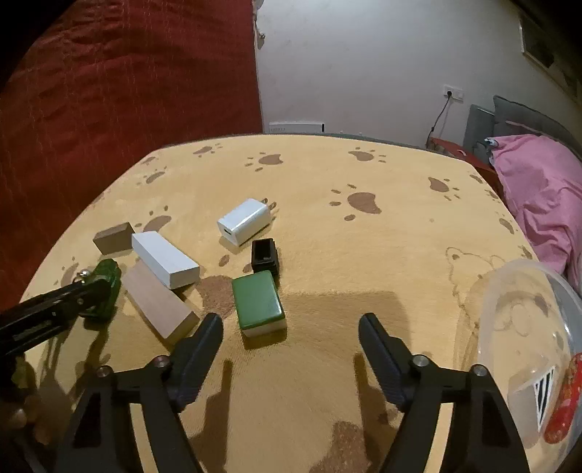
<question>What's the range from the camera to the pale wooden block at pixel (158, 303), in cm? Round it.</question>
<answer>It's roughly 14 centimetres from the lens.</answer>
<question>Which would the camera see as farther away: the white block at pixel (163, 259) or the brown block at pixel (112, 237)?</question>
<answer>The brown block, by depth.</answer>
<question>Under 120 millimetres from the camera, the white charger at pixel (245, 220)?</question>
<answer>no</answer>
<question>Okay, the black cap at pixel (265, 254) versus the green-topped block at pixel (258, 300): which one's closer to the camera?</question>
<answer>Going with the green-topped block.</answer>
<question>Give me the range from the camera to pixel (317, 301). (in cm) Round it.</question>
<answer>16 centimetres, roughly.</answer>
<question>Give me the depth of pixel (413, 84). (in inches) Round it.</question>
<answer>40 inches.</answer>
